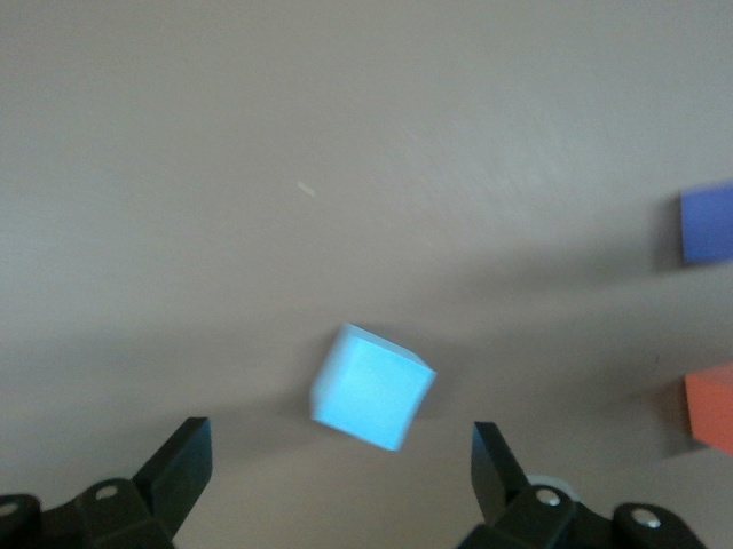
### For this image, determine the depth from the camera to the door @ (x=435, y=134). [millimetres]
The camera can't see the door from here.

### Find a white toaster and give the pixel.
I can't spot any white toaster.

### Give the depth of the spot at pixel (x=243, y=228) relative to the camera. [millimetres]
Close to 332 mm.

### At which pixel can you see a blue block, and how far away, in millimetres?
(x=371, y=386), 292 mm

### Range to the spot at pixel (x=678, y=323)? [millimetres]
It's about 380 mm away.

